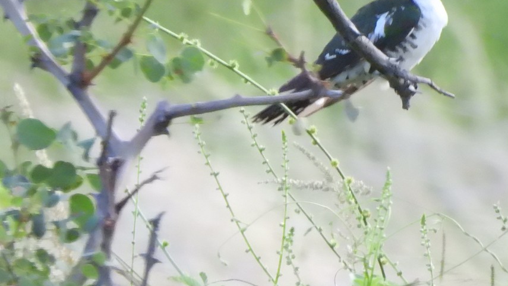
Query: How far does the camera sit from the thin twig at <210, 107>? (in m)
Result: 1.109
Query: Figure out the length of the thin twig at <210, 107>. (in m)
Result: 0.165
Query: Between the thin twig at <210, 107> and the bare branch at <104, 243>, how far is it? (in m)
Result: 0.129
